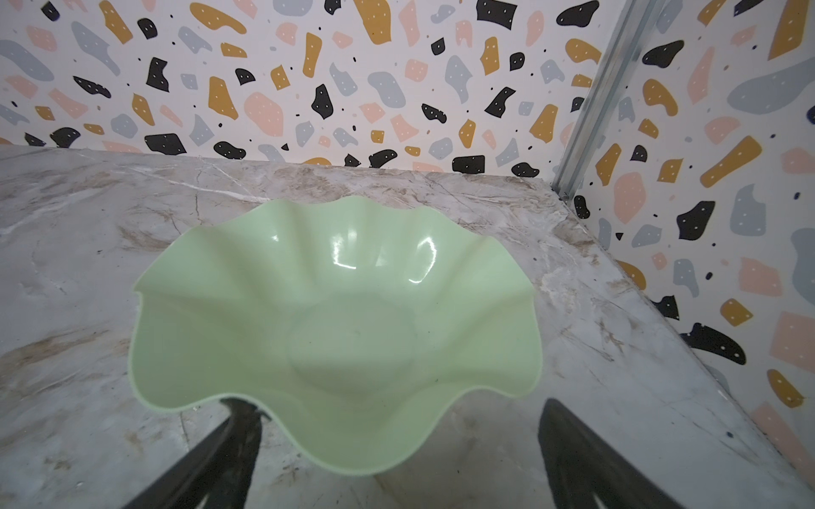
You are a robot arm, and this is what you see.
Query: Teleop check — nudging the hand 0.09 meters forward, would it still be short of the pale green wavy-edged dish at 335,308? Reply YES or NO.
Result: YES.
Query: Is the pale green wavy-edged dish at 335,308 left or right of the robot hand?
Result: Left.
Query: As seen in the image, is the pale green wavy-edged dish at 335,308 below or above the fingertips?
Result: Above.
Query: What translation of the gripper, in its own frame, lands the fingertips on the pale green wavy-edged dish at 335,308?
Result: Left: 0.056 meters, then down: 0.055 meters, then forward: 0.129 meters.
